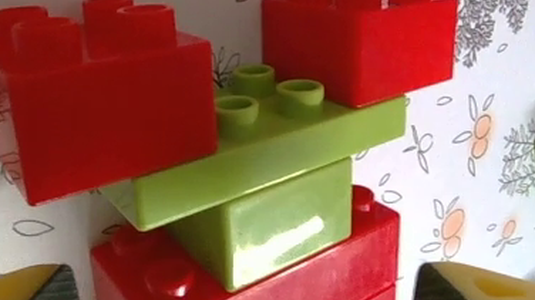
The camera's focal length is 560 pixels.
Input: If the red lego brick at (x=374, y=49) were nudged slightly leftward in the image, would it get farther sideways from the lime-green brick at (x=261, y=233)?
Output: no
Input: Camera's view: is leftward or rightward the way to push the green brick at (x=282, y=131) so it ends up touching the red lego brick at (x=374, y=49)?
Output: rightward
